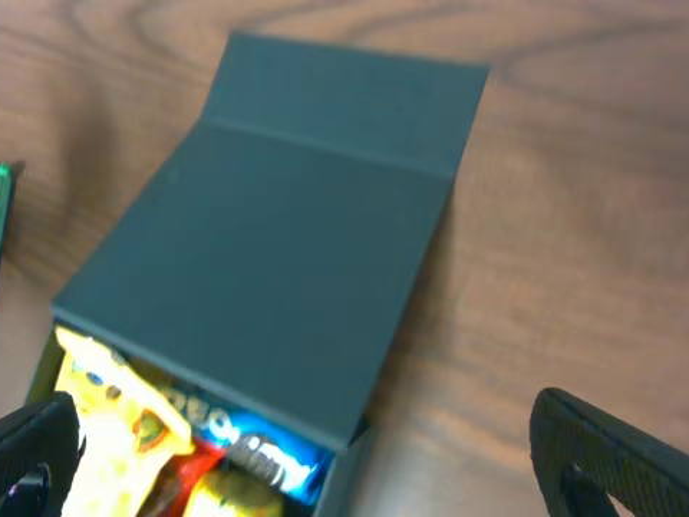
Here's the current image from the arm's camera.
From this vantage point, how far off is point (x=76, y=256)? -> 37.0 centimeters
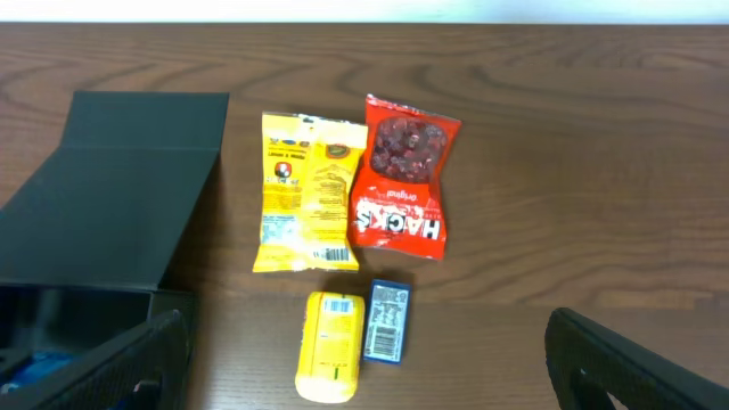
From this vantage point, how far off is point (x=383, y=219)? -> 39.1 centimeters
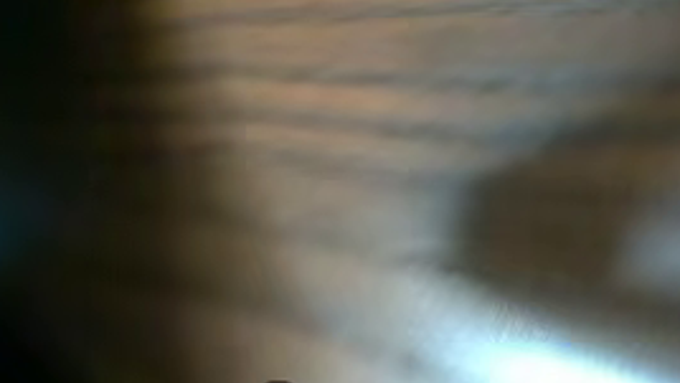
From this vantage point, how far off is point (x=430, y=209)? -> 10.8 centimeters
